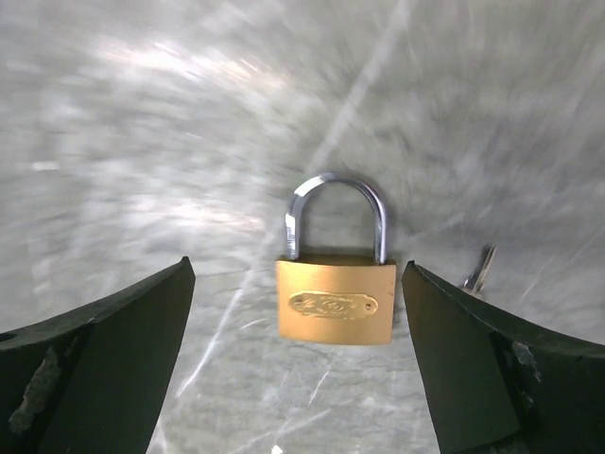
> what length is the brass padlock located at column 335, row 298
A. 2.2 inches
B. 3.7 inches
B
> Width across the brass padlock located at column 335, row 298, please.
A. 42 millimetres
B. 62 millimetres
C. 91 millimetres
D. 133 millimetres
B
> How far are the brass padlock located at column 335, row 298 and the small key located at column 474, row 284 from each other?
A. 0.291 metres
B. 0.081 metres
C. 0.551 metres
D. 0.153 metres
B
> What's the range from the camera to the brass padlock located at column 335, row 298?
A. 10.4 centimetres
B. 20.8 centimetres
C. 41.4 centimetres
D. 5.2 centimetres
B
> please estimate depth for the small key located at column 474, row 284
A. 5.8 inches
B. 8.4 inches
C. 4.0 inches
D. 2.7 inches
B
